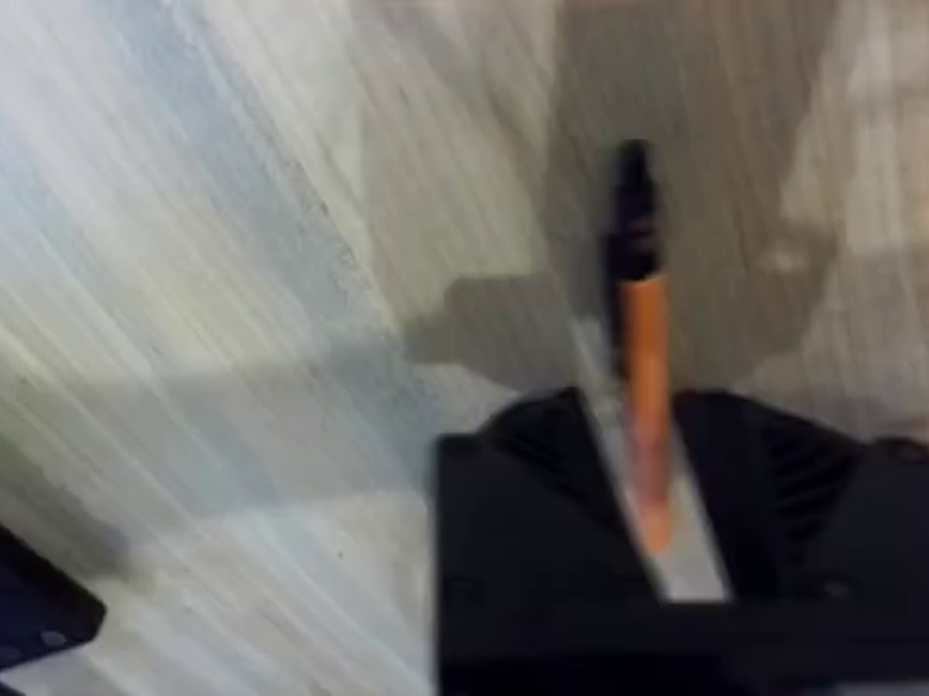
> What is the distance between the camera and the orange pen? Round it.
18 centimeters
